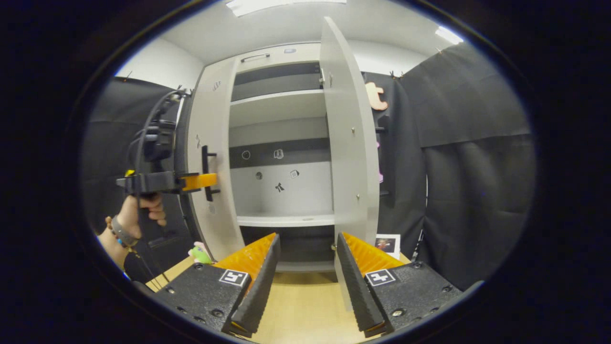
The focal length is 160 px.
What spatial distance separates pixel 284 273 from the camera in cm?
55.6

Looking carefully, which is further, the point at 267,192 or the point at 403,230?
the point at 403,230

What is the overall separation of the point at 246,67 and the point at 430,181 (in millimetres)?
1257

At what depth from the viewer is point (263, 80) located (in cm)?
48.7

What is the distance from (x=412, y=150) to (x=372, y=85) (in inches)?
24.02

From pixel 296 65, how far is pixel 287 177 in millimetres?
534

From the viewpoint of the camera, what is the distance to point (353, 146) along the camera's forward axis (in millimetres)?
198

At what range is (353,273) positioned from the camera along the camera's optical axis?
0.08 meters

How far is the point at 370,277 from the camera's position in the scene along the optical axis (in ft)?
0.20

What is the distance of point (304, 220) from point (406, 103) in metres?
1.17

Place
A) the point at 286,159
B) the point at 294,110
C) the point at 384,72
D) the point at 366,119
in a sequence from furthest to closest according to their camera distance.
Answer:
the point at 384,72 → the point at 286,159 → the point at 294,110 → the point at 366,119

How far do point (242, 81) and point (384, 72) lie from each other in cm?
114.7

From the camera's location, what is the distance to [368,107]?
14.9 centimetres

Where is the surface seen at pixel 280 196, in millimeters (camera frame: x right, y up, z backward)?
(-122, -108, -699)

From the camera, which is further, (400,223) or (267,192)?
(400,223)

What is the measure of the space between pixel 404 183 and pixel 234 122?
1.09m

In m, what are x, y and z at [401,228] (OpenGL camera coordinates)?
(0.714, -0.451, -0.929)

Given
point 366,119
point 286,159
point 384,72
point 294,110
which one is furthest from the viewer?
point 384,72

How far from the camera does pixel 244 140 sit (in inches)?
26.59

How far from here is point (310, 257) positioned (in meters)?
0.55

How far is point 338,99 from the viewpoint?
9.47 inches

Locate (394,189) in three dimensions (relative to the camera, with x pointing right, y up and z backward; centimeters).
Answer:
(59.1, -10.5, -90.8)

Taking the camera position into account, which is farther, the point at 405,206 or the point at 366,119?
the point at 405,206
